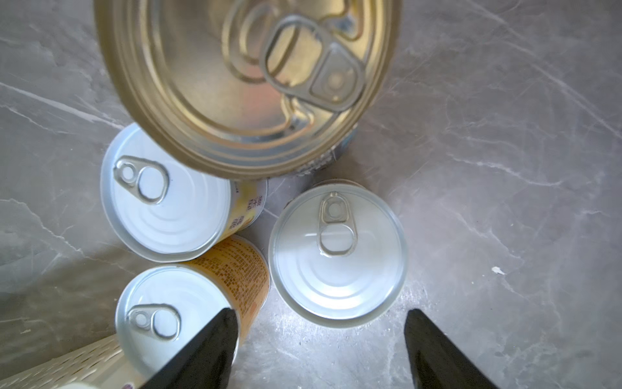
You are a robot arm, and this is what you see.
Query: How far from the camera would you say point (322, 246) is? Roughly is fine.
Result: 5 inches
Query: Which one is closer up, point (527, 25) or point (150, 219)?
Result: Point (150, 219)
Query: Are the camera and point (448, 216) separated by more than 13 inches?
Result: No
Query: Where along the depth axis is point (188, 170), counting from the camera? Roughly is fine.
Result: 5 inches
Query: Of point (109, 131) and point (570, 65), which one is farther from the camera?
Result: Point (109, 131)
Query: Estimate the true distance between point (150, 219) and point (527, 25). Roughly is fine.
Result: 11 inches
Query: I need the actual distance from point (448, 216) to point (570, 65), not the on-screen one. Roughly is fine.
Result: 5 inches
